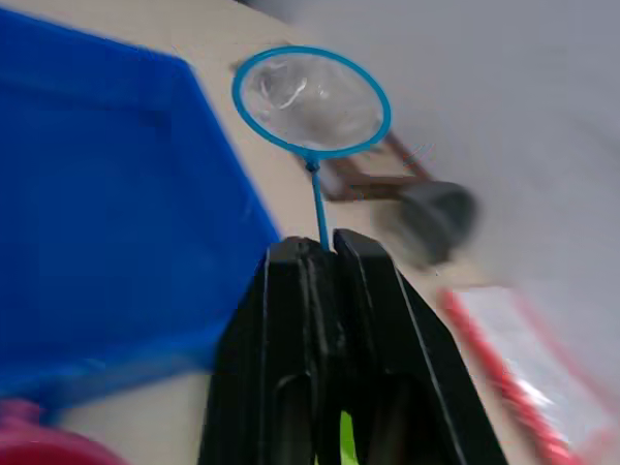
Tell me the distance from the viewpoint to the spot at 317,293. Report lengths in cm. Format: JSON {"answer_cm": 7.1}
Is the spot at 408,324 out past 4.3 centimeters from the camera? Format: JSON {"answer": true}
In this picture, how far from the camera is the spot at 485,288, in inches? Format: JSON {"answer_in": 23.3}
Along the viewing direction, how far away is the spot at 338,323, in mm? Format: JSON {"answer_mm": 68}
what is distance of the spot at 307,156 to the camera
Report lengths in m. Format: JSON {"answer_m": 0.173}
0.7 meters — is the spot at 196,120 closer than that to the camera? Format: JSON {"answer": true}
